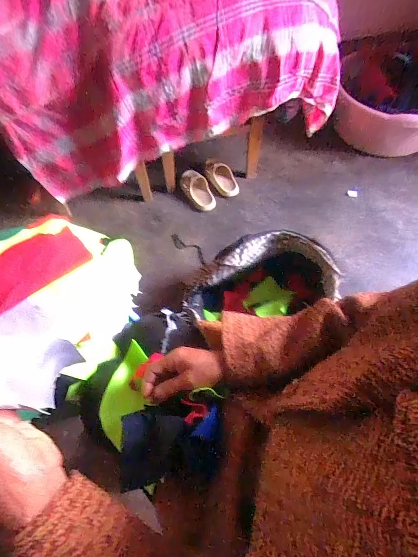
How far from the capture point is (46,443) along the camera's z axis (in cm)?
22.8

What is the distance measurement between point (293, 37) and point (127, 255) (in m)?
0.69

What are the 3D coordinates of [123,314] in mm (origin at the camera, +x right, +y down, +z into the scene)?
(-163, 69, 539)

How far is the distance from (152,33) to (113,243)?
544 millimetres

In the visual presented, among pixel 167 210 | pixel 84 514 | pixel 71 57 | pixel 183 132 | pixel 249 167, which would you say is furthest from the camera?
pixel 249 167

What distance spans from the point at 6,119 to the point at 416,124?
54.08 inches

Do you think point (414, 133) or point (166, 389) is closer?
point (166, 389)

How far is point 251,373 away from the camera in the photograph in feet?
1.23

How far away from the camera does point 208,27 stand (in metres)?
0.72

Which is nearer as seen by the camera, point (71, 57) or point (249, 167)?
point (71, 57)

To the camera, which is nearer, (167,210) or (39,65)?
(39,65)

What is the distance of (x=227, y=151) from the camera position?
45.65 inches

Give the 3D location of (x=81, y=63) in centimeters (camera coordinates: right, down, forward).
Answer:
(-32.4, -54.2, 75.5)

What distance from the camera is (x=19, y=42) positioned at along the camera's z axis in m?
0.76

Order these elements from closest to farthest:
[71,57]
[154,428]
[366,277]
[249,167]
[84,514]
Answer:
[84,514] → [154,428] → [71,57] → [366,277] → [249,167]

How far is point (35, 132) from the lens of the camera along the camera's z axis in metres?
0.88

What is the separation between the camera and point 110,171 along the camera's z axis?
1018mm

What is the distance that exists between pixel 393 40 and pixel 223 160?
70.9 centimetres

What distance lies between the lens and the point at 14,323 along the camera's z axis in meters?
0.39

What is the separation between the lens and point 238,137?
108.9 cm

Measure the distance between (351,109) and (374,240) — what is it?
18.53 inches

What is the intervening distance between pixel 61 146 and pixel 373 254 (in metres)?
1.11

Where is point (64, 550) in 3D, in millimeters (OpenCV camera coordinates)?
(-98, 186, 183)
